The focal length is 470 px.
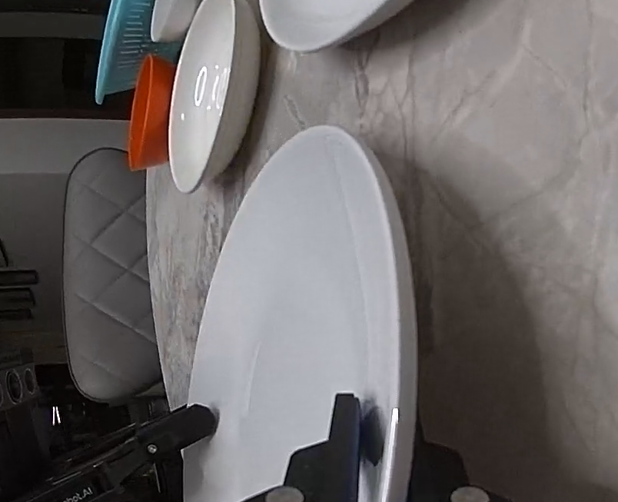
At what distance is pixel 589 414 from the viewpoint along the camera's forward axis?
7.7cm

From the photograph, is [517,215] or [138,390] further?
[138,390]

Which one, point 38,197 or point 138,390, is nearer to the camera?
point 138,390

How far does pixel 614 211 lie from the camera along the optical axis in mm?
75

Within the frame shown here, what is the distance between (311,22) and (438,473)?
17.0 cm

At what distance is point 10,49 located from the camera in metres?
2.404

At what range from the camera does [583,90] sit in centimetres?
7.9

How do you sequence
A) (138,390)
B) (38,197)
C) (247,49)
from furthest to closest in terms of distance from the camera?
1. (38,197)
2. (138,390)
3. (247,49)

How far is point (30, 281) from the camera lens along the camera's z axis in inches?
117.01

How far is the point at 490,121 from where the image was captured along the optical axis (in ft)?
0.337

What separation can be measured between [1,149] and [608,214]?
7.566ft

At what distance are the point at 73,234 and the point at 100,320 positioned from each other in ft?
0.564

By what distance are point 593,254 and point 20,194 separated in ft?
7.775

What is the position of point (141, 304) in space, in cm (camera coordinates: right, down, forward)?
(-30.9, 9.2, 82.1)

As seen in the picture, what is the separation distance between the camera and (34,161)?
73.15 inches

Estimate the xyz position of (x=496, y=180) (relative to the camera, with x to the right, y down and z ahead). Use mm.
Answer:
(43, -17, 101)

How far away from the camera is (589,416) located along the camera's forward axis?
0.077 m

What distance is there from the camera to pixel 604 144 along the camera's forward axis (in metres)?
0.076

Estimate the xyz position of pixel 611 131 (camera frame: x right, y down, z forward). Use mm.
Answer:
(57, -24, 74)

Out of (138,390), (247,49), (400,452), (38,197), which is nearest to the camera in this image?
(400,452)

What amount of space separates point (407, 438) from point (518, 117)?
0.239 feet

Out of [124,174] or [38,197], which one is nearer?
[124,174]

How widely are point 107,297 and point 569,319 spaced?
0.842 metres
